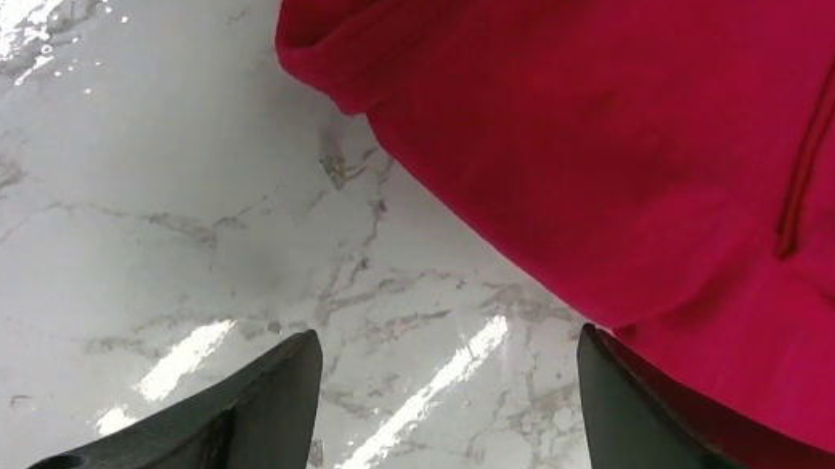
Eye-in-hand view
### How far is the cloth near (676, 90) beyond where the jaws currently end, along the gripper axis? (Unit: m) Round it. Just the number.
0.07

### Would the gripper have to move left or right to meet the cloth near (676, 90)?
right

